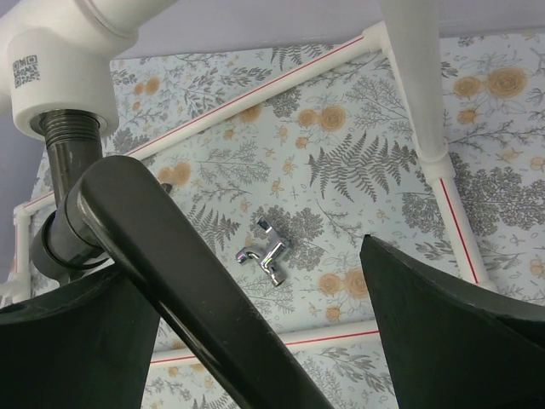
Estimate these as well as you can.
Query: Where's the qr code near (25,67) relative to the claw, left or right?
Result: Left, as far as I can tell.
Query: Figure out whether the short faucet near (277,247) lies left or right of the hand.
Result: The short faucet near (277,247)? right.
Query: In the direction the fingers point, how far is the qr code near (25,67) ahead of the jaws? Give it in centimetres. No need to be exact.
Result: Estimated 4 centimeters.
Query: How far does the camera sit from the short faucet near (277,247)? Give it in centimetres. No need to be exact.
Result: Maybe 47 centimeters.
